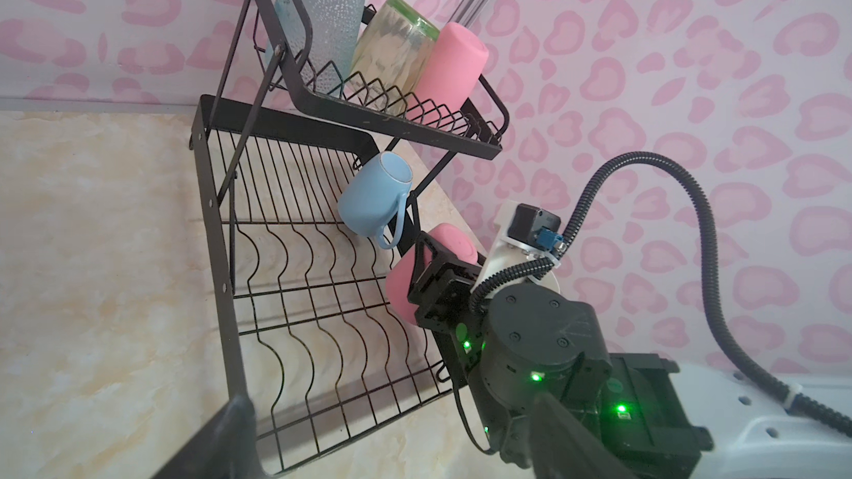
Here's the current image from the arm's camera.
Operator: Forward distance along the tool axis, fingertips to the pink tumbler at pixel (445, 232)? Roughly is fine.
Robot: Close to 30 centimetres.
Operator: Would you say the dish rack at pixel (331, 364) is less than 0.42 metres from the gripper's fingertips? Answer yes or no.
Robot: Yes
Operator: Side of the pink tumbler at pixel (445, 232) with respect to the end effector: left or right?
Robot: right
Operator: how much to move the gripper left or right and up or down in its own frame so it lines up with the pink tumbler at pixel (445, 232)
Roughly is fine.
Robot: Go 7 centimetres to the right and 12 centimetres down.
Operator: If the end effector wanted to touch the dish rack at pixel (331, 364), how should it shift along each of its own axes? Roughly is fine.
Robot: Measured from the fingertips in the gripper frame, the dish rack at pixel (331, 364) lies 7 centimetres to the left, 23 centimetres down and 21 centimetres forward.
